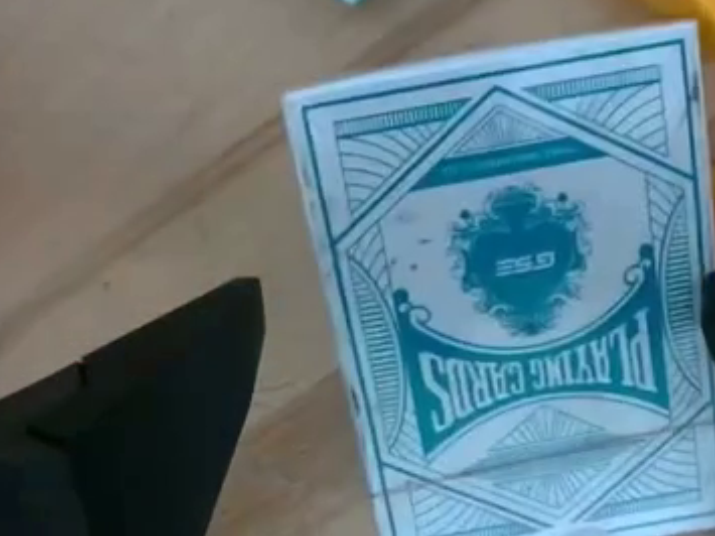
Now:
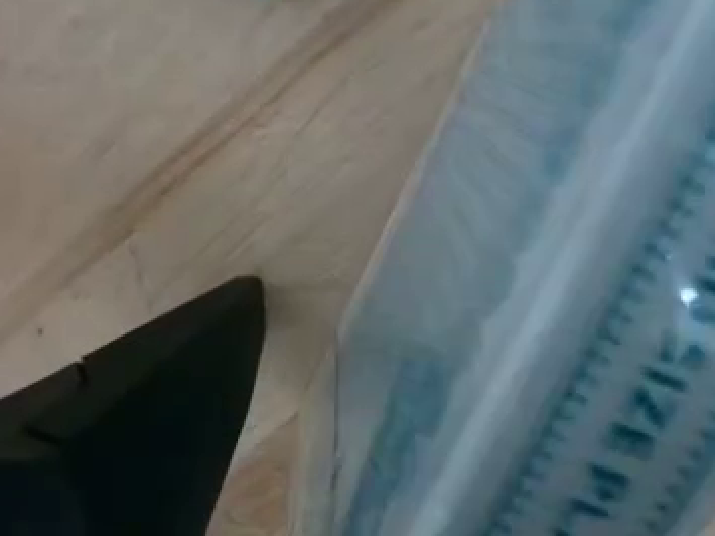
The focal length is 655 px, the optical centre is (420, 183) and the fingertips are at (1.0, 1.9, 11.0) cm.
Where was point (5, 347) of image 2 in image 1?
[73, 297]
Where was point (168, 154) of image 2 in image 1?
[239, 137]
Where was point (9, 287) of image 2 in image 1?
[82, 243]
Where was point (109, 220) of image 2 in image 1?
[179, 191]
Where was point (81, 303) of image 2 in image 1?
[147, 262]
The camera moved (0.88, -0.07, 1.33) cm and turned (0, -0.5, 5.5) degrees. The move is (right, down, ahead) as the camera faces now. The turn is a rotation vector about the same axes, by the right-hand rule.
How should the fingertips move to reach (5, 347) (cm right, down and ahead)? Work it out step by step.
Match in image 1: (73, 297)
Lens distortion: small
Without the rotation = (73, 297) rotated by (0, 0.5, -5.5) degrees = (93, 329)
Shift in x = 93 - 5 = 88 px
Pixels from centre = 93 - 420 = -327 px
Depth = (focal length × move right - pixels from centre × move ahead) / shift = (655 × 0.88 - (-327) × 1.33) / 88 = (576.4 - (-434.91)) / 88 = 1011.31 / 88 = 11.5 cm
Right of the camera = (x - centre x) × depth / focal length = (5 - 420) × 11.5 / 655 = -7.3 cm
Down from the camera = (y - centre y) × depth / focal length = (347 - 183) × 11.5 / 655 = 2.9 cm
From the fingertips = (right, down, depth) - fingertips = (-7.3, 2.9, 11.5) - (1.0, 1.9, 11.0) = (-8.3, 1.0, 0.5) cm
Between the fingers? no
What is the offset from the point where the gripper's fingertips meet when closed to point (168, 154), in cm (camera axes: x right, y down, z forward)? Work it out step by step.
Match in image 1: (239, 137)
Lens distortion: small
Without the rotation = (239, 137) rotated by (0, 0.5, -5.5) degrees = (242, 154)
Shift in x = 242 - 168 = 74 px
Pixels from centre = 242 - 420 = -178 px
Depth = (focal length × move right - pixels from centre × move ahead) / shift = (655 × 0.88 - (-178) × 1.33) / 74 = (576.4 - (-236.74)) / 74 = 813.14 / 74 = 11.0 cm
Right of the camera = (x - centre x) × depth / focal length = (168 - 420) × 11.0 / 655 = -4.2 cm
Down from the camera = (y - centre y) × depth / focal length = (154 - 183) × 11.0 / 655 = -0.5 cm
From the fingertips = (right, down, depth) - fingertips = (-4.2, -0.5, 11.0) - (1.0, 1.9, 11.0) = (-5.2, -2.4, 0.0) cm
Between the fingers? no
